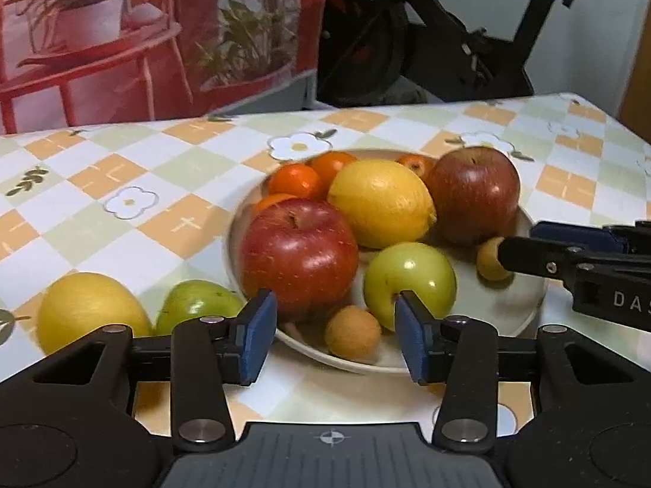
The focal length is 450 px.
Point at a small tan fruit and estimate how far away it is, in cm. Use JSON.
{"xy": [352, 332], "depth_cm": 20.0}
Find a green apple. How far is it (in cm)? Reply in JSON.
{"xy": [409, 278], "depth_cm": 20.8}
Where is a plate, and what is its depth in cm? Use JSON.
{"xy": [493, 302], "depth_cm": 24.7}
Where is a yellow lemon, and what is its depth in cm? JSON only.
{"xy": [92, 313], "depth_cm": 17.3}
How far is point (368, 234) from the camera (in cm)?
25.8
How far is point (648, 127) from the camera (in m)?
0.694
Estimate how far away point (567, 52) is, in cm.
122.5
